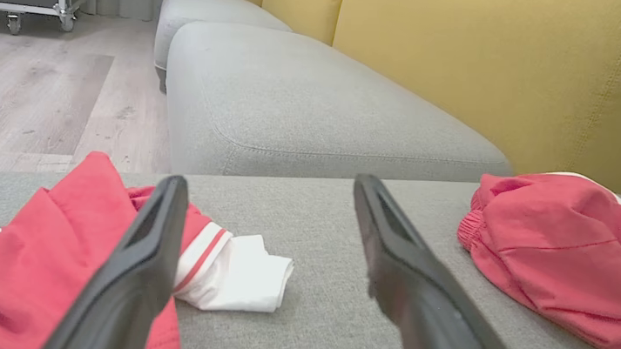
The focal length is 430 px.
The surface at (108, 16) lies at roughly 3.010 m from the camera.
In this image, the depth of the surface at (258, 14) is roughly 1.956 m.
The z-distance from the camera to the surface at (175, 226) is 0.088 m.
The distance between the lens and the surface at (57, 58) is 1.841 m.
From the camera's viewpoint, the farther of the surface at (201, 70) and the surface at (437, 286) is the surface at (201, 70).
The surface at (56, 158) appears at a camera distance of 1.064 m.
